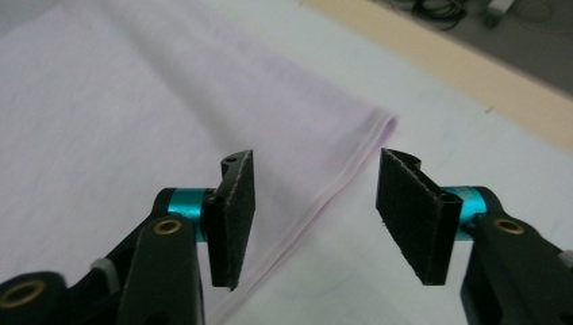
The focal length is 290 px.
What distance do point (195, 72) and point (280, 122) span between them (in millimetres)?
93

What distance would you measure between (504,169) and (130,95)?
28.5cm

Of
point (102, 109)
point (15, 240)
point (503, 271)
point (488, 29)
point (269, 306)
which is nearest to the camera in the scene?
point (503, 271)

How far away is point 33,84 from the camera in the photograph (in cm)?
25.7

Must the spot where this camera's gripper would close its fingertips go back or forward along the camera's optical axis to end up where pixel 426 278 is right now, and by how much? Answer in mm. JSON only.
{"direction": "back", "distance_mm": 38}

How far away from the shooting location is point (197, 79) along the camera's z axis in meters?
0.249

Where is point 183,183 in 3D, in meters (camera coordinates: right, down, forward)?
(-0.070, 0.015, 0.201)

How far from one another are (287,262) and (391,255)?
0.203 ft

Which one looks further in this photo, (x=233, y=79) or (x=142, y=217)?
(x=233, y=79)

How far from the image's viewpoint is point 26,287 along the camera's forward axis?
2.13 inches

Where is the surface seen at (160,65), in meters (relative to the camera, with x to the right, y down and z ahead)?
(-0.112, -0.085, 0.259)

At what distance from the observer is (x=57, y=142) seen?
0.730 feet

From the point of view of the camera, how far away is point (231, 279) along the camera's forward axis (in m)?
0.076

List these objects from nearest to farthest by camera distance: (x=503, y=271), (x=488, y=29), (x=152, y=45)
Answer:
(x=503, y=271), (x=152, y=45), (x=488, y=29)

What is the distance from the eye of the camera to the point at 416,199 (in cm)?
8.0

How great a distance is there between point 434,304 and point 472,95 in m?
0.158

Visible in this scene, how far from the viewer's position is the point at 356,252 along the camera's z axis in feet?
0.576

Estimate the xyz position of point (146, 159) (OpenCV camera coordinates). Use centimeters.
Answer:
(-10.0, -0.2, 21.0)

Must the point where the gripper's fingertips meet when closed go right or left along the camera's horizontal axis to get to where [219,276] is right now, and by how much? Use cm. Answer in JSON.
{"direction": "left", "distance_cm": 2.6}

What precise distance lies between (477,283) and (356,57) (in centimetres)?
21.9

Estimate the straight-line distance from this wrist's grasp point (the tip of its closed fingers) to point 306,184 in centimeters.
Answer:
8.6

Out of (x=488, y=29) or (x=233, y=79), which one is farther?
(x=488, y=29)

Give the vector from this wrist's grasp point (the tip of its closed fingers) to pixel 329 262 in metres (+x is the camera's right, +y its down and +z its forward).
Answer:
(0.017, 0.052, 0.061)

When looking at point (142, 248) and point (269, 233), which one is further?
point (269, 233)

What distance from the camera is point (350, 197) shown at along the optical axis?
7.57 inches

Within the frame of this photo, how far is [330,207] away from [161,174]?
0.388ft

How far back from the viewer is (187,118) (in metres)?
0.228
